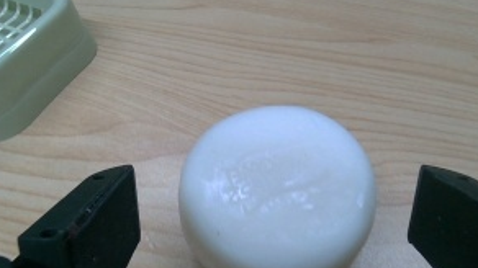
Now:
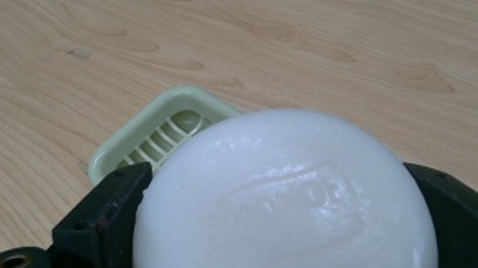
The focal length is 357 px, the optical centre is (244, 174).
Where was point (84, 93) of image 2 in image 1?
out of view
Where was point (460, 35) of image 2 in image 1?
out of view
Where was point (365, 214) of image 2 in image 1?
moved
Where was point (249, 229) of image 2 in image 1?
moved
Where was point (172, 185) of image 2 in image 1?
moved
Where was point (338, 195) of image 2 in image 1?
moved
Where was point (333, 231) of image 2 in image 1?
moved
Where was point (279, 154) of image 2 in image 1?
moved
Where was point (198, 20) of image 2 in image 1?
out of view
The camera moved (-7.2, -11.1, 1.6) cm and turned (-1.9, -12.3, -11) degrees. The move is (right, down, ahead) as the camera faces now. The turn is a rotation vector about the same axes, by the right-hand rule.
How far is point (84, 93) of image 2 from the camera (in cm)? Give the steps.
In image 1: out of view, so can't triangulate
Depth by eye ~ 27.7 cm
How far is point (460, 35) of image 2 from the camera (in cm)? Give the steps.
In image 1: out of view, so can't triangulate
Depth by eye ~ 25.2 cm
